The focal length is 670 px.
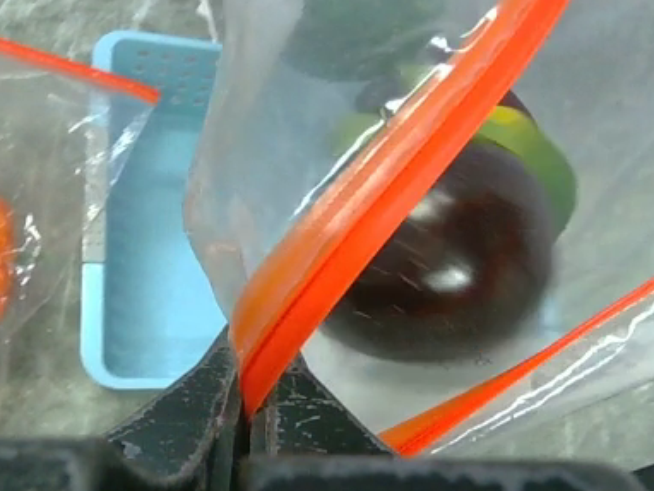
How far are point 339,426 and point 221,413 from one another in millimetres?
17

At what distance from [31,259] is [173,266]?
0.106m

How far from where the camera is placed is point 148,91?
37.5cm

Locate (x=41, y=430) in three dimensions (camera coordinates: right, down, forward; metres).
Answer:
(-0.168, 0.109, 0.384)

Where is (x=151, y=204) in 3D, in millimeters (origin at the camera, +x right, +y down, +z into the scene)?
(-118, -28, 446)

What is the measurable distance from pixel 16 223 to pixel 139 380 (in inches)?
4.25

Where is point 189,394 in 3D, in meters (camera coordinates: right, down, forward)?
(-0.022, 0.023, 0.104)

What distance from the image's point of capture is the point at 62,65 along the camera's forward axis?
1.233ft

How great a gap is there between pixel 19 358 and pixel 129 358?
0.211 feet

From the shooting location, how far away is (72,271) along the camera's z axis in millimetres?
371

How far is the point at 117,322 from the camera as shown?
415 mm

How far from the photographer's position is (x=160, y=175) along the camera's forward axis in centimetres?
45.6

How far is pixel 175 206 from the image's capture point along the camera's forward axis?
45.3 centimetres

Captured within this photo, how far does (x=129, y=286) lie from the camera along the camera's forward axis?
1.392 feet

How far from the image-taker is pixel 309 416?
0.098 metres

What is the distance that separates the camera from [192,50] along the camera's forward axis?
40.7cm
